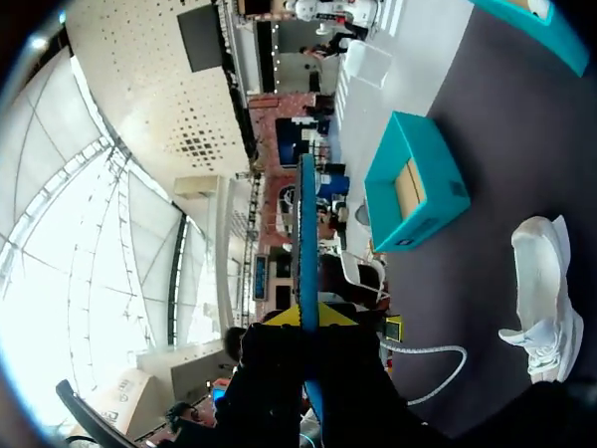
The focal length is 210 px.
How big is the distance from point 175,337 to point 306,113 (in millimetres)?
8837

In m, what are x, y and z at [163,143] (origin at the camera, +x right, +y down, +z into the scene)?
(-5.414, -3.177, 6.645)

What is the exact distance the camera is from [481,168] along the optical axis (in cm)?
31.5

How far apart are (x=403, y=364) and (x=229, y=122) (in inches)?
300.82

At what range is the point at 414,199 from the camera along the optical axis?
63.6 cm

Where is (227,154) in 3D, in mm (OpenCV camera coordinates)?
(-2718, -2613, 7331)

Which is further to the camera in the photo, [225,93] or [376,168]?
[225,93]

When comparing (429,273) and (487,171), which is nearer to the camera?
(487,171)

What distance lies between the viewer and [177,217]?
25.119ft

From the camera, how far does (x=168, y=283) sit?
6.471 meters

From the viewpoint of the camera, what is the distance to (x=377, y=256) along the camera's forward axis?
2340mm

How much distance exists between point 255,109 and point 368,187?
6539mm

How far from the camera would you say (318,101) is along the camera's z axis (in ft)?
18.527

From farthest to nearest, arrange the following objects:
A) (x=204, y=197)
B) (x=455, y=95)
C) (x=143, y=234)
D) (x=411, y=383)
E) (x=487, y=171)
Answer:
(x=204, y=197) → (x=143, y=234) → (x=411, y=383) → (x=455, y=95) → (x=487, y=171)

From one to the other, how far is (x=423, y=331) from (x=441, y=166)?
0.513 meters

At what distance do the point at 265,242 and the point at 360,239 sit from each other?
185.30 inches

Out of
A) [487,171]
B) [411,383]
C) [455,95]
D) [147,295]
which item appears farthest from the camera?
[147,295]

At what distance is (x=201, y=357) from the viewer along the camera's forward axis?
17.113ft

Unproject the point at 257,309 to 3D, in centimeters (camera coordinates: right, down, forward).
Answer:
(-158.4, 318.4, 732.5)

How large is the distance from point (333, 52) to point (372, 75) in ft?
9.394

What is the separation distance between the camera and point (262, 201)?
25.358 feet

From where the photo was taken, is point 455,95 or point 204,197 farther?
point 204,197

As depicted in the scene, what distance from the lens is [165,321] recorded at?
5.663 m
